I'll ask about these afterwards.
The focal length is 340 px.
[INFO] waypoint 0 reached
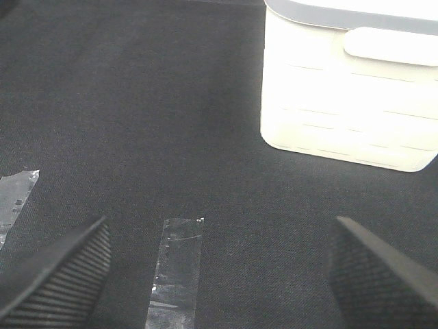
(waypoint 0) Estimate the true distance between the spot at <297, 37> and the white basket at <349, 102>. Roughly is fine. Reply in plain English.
The Euclidean distance from the spot at <297, 37> to the white basket at <349, 102> measures 10 centimetres.
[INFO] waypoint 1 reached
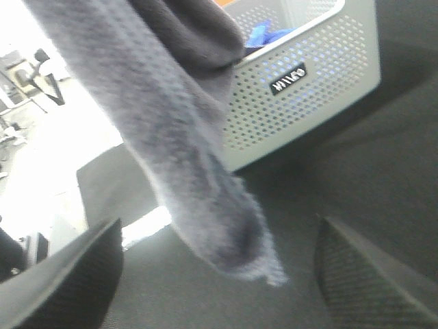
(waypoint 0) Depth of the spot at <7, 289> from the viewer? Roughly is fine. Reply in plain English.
The distance between the lens and the spot at <7, 289> is 7 centimetres.
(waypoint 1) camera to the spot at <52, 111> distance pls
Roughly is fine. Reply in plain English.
From the lens, the spot at <52, 111> is about 302 centimetres away.
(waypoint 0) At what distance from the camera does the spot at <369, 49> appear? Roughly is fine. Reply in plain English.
Seen from the camera, the spot at <369, 49> lies at a depth of 30 centimetres.
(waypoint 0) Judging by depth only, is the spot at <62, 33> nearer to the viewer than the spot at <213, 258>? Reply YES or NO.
NO
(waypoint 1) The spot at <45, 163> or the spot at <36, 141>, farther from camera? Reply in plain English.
Of the spot at <45, 163> and the spot at <36, 141>, the one with the larger depth is the spot at <36, 141>.
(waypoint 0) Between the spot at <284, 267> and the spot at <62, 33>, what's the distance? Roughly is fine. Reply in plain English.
Between the spot at <284, 267> and the spot at <62, 33>, the distance is 55 centimetres.
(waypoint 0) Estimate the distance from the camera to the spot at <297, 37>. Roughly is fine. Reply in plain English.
Judging by eye, the spot at <297, 37> is 31 centimetres from the camera.
